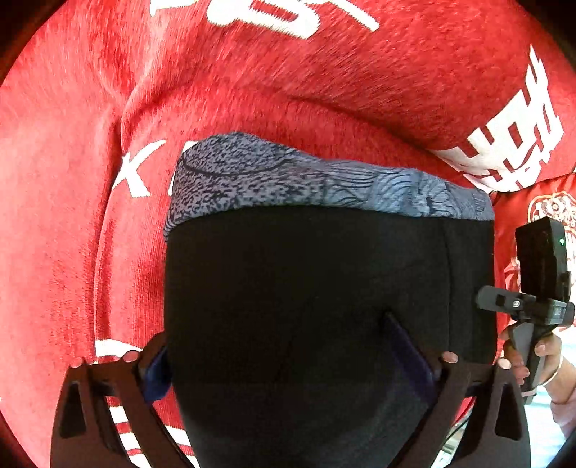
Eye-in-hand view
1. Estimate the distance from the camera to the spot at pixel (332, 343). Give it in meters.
0.09 m.
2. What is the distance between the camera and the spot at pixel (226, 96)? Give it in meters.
0.15 m.
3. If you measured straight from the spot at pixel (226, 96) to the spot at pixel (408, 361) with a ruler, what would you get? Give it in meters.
0.22 m.
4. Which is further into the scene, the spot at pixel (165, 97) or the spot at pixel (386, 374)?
The spot at pixel (165, 97).
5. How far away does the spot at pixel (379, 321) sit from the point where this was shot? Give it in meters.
0.10 m.
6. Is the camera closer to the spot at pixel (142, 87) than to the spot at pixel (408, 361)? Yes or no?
No.
